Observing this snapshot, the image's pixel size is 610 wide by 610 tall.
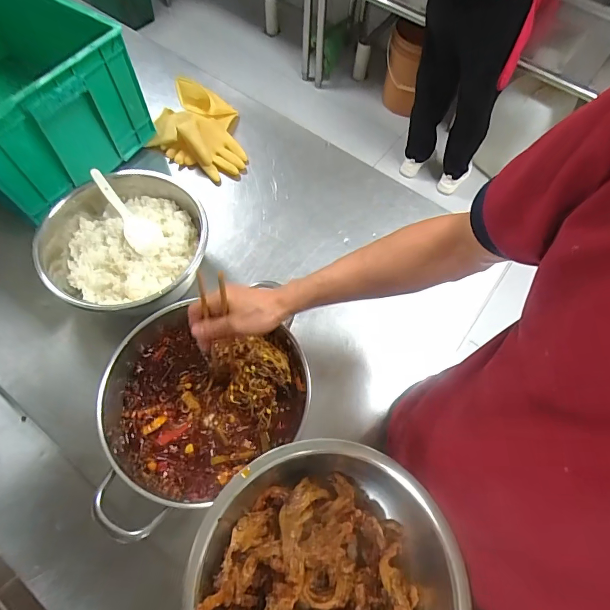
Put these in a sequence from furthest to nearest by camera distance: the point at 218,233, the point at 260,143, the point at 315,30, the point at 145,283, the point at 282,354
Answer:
the point at 315,30
the point at 260,143
the point at 218,233
the point at 145,283
the point at 282,354

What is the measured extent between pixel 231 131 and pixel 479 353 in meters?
0.744

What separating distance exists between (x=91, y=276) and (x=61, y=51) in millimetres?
560

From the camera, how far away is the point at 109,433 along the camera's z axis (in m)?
0.575

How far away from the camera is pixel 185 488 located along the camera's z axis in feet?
1.840

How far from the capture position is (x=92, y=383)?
647 mm

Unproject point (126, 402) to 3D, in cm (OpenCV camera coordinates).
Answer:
(-27.4, 15.1, 59.7)

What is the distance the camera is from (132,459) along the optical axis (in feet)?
1.861

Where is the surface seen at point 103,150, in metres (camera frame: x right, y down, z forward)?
(-0.414, -0.318, 0.797)

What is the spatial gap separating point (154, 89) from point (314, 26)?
165.8 cm

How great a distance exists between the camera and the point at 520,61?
1.622m

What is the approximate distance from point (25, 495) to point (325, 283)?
0.568 metres

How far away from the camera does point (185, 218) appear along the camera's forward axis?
72.2 centimetres

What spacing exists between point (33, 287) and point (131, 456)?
393 mm

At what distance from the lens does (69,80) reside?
66.8 centimetres

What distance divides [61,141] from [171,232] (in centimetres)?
26.1

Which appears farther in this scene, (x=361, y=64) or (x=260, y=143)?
(x=361, y=64)

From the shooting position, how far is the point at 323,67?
2377 mm

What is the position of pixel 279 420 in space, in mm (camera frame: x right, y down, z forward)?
(-40, 176, 594)

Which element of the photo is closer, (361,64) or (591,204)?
(591,204)

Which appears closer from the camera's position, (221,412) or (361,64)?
(221,412)

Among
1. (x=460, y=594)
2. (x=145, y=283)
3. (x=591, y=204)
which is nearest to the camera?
(x=591, y=204)

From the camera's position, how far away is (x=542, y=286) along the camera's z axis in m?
0.283
